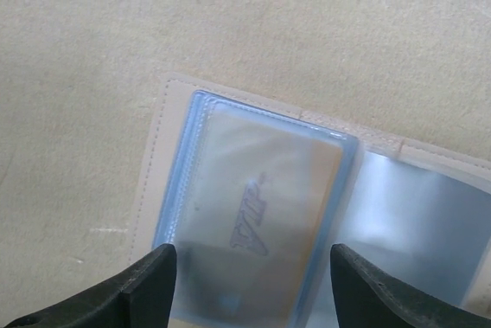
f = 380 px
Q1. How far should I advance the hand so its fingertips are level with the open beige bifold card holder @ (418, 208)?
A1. about 2.0 cm

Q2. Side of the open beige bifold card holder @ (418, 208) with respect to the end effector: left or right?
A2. right

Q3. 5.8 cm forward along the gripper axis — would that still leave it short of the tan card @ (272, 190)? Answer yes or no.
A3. no

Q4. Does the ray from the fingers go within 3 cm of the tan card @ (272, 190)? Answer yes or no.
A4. yes

